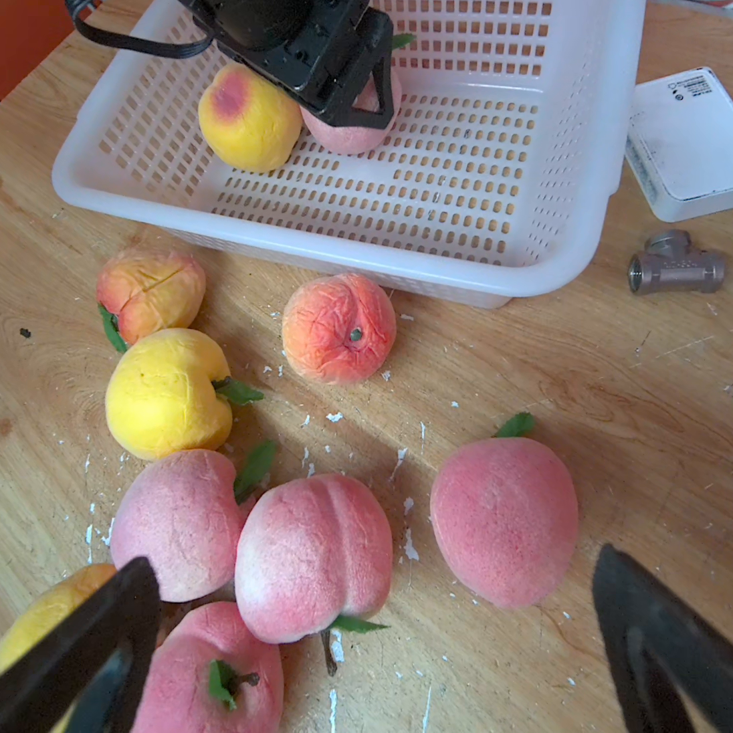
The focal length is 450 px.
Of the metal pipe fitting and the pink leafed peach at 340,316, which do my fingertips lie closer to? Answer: The pink leafed peach
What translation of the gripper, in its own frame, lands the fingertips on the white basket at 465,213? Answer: 6.4 centimeters right / 0.4 centimeters up / 28.2 centimeters forward
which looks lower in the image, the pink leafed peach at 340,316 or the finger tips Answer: The finger tips
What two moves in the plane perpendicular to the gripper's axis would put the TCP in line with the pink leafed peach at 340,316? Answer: 2.4 centimeters left / 2.7 centimeters down
